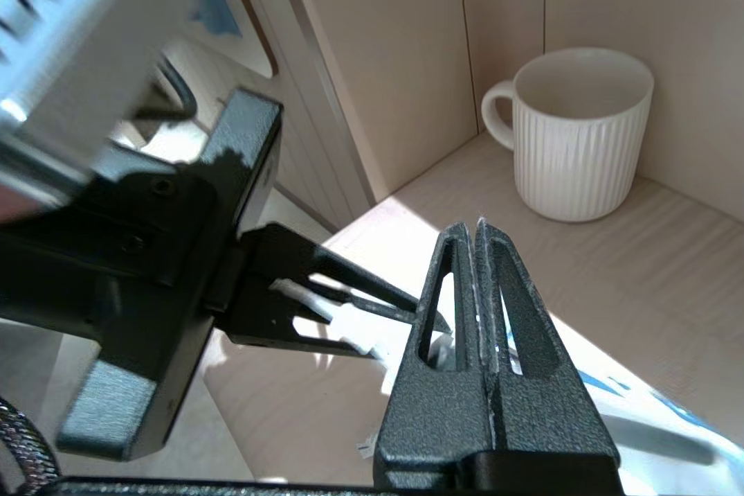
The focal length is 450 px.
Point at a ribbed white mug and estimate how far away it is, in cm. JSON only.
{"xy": [577, 131], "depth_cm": 27.5}
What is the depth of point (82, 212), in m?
0.10
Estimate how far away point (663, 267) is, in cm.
30.1
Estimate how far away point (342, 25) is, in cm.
29.0
